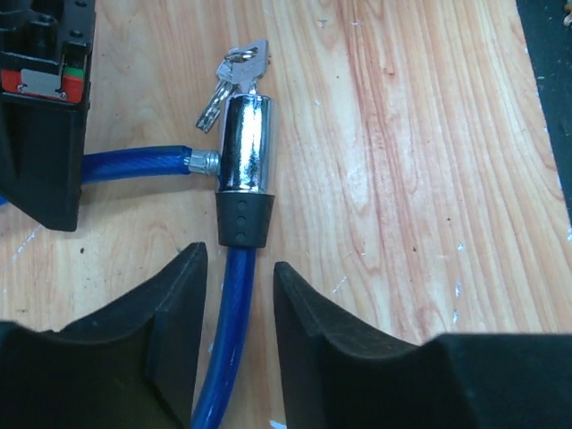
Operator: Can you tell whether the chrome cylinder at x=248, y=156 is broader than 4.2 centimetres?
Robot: no
